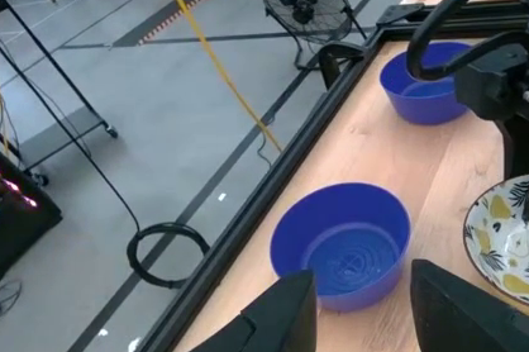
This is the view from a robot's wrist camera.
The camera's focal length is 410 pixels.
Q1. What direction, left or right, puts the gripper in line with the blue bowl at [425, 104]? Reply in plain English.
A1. Pretty sure it's right.

